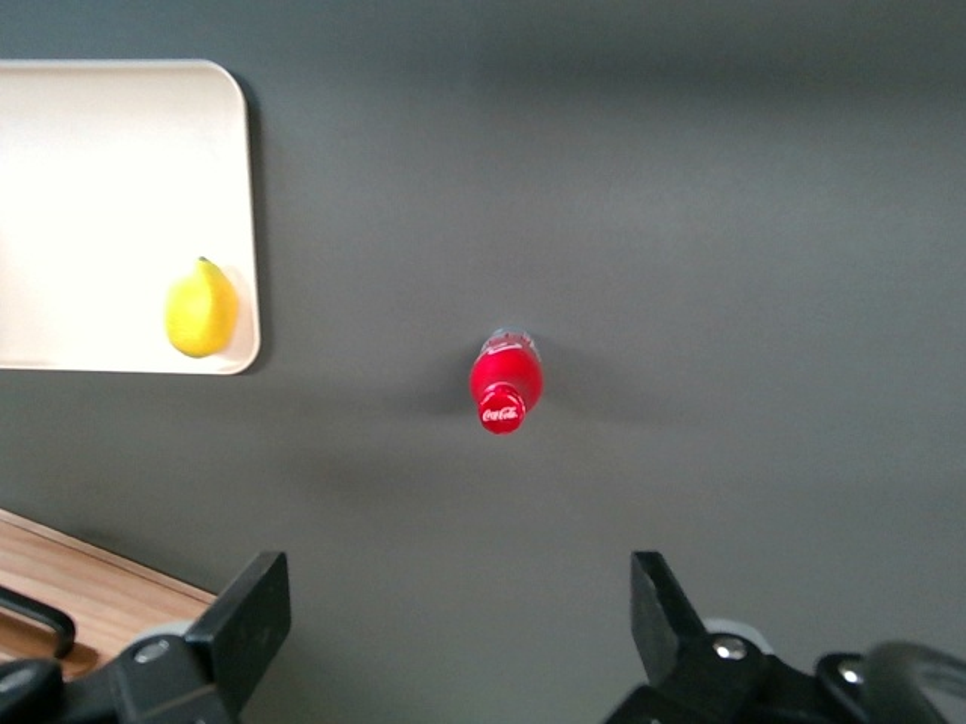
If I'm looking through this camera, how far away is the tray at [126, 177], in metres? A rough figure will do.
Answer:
0.50 m
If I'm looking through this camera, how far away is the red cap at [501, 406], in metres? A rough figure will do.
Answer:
0.34 m
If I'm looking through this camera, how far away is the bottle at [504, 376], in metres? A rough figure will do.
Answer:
0.36 m
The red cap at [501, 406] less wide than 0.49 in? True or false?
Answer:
false
